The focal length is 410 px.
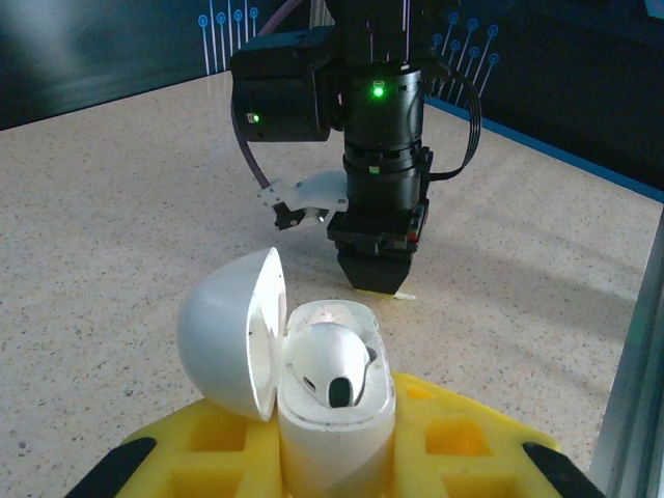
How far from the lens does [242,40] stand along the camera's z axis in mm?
726

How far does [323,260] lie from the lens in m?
0.406

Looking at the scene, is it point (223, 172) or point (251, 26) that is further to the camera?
point (251, 26)

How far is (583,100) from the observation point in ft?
2.047

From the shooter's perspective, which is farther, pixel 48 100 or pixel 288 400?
pixel 48 100

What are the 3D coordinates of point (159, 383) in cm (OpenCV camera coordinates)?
(-12.6, 9.9, 29.4)

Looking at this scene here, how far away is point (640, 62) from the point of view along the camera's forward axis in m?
0.562

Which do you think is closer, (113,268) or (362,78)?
(362,78)

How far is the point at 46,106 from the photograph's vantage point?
53.5 cm

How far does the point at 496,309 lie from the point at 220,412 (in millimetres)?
365

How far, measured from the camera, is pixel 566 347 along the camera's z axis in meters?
0.362

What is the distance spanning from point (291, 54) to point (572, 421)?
338 mm

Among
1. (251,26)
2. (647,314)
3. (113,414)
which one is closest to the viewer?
(113,414)

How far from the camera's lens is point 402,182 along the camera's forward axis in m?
0.292

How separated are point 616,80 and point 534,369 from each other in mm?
494

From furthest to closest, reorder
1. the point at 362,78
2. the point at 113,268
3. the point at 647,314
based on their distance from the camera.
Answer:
the point at 647,314, the point at 113,268, the point at 362,78

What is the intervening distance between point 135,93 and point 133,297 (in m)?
0.415

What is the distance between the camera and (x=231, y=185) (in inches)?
18.86

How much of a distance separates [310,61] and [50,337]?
0.925ft

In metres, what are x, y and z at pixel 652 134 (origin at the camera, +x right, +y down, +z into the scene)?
(0.472, -0.168, 0.589)

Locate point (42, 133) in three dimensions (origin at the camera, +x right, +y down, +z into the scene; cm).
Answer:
(-37.1, -14.7, 51.1)

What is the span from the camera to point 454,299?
1.277 ft

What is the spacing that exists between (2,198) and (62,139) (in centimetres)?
12.6
